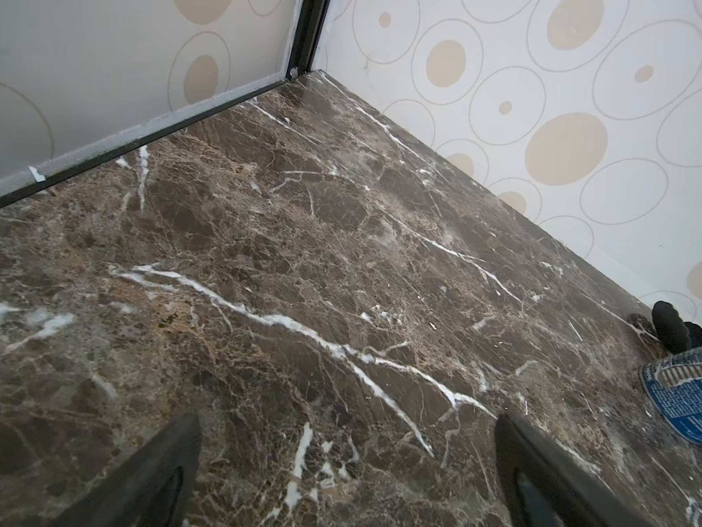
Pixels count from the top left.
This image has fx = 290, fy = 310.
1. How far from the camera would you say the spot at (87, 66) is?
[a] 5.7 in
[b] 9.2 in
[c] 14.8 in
b
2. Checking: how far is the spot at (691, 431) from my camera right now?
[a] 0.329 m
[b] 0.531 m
a
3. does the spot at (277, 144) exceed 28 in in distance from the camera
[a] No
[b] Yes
a
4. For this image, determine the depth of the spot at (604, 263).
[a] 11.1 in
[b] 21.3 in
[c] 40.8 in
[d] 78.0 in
b
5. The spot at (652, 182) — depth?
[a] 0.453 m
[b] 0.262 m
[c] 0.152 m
a
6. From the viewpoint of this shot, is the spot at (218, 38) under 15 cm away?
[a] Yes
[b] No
b
